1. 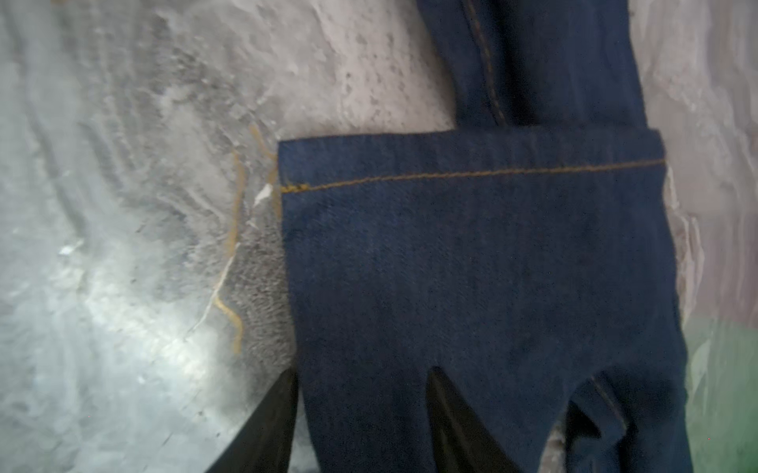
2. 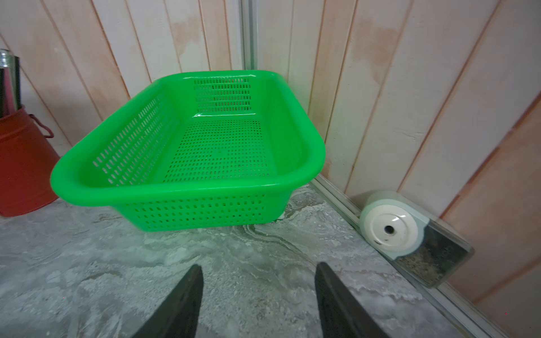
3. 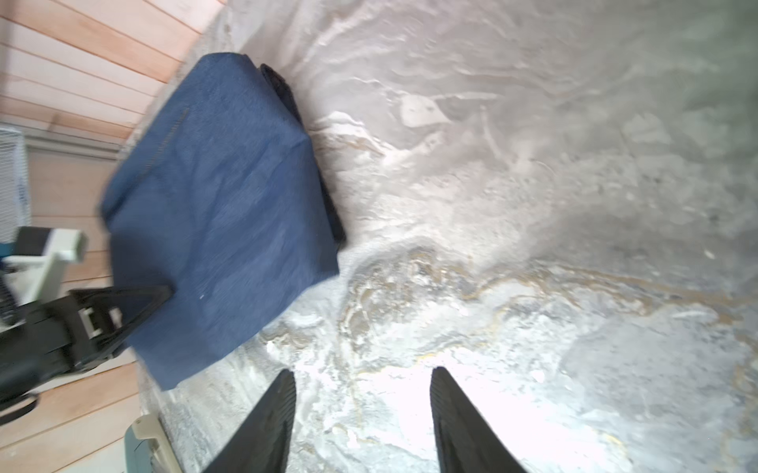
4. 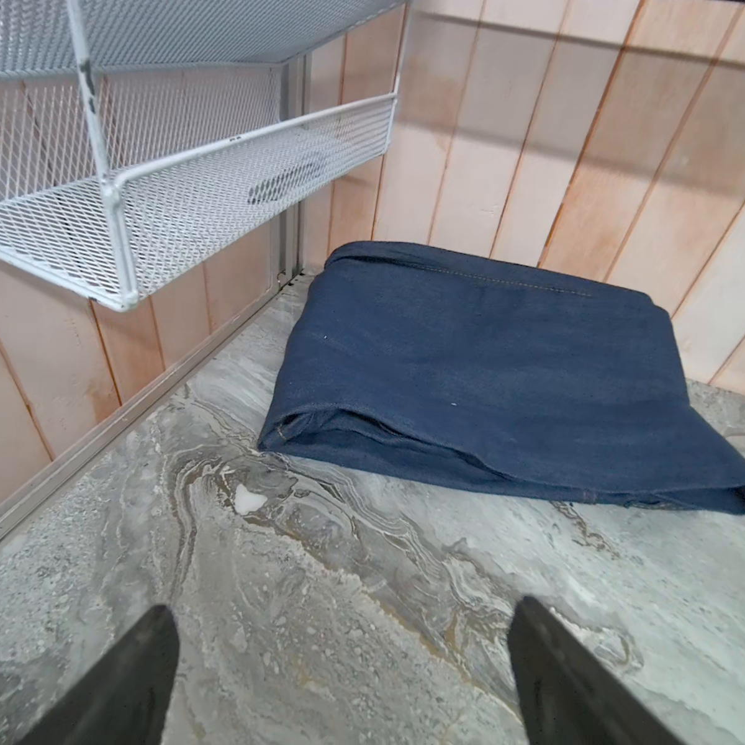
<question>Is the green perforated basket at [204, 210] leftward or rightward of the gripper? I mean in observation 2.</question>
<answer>Left</answer>
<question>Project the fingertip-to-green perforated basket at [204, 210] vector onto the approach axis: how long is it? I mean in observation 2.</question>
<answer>About 9.7 centimetres</answer>
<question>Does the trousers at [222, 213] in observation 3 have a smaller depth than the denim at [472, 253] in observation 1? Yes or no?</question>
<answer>No</answer>
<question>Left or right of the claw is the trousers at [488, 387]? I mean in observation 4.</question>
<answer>Right</answer>
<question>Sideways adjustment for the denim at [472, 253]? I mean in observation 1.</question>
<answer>4.0 centimetres right</answer>
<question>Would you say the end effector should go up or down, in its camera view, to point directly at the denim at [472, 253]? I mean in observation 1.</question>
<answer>Up</answer>
